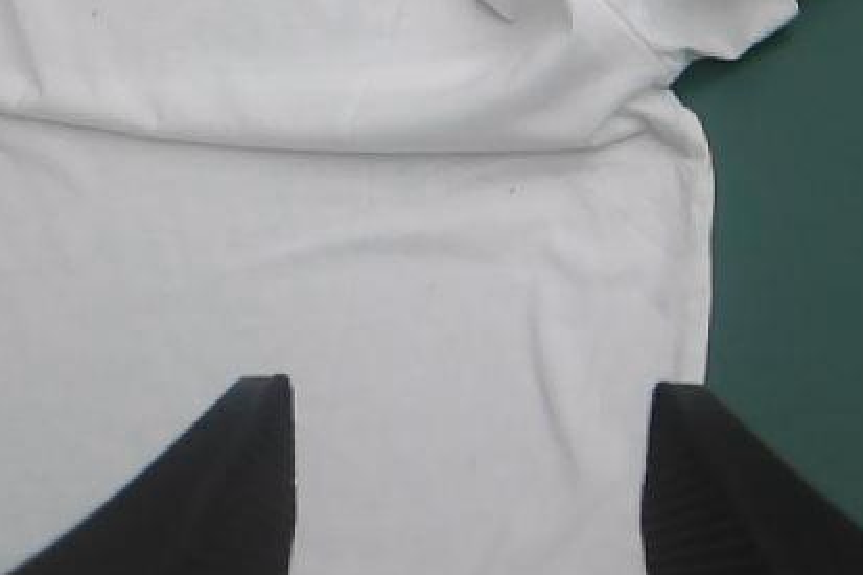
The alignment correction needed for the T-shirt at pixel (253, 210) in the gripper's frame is 10.0 cm left and 11.3 cm down.
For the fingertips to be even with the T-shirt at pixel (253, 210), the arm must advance 35.1 cm.
